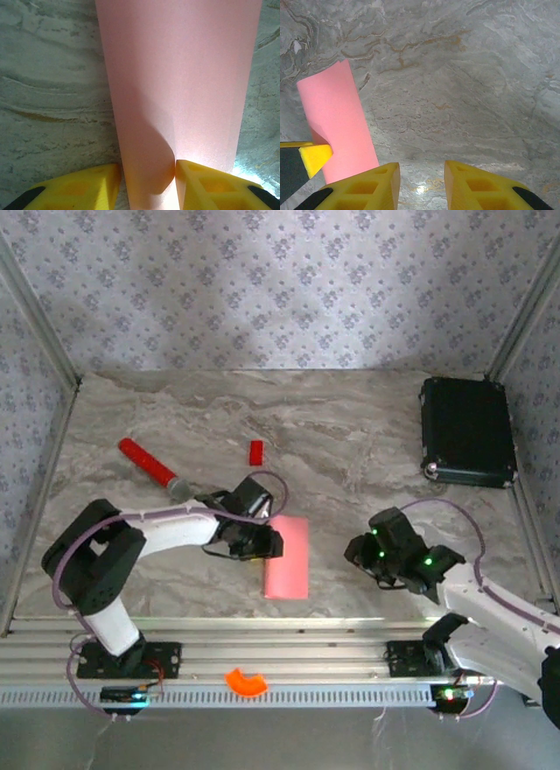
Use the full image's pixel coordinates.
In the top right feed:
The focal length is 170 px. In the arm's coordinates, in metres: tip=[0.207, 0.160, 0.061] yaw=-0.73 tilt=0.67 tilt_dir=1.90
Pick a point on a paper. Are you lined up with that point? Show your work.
Paper: at (337, 118)
Going straight down, the gripper lands at: (456, 143)
Error right in the image ~ -0.152 m
Error up in the image ~ 0.006 m
Image right, in the arm's axes = (cos(yaw), sin(yaw)) = (cos(-0.73), sin(-0.73)) = (0.745, -0.667)
Image up, in the arm's axes = (-sin(yaw), cos(yaw)) = (0.667, 0.745)
Move = error right * image right + error up * image up = -0.152 * (0.745, -0.667) + 0.006 * (0.667, 0.745) = (-0.109, 0.106) m
Target = tip + move = (0.207, 0.160) + (-0.109, 0.106) = (0.098, 0.266) m
Length of the move = sqrt((-0.109)**2 + 0.106**2) = 0.152 m
Lined up (within 0.02 m)? 0.152 >= 0.02, so no
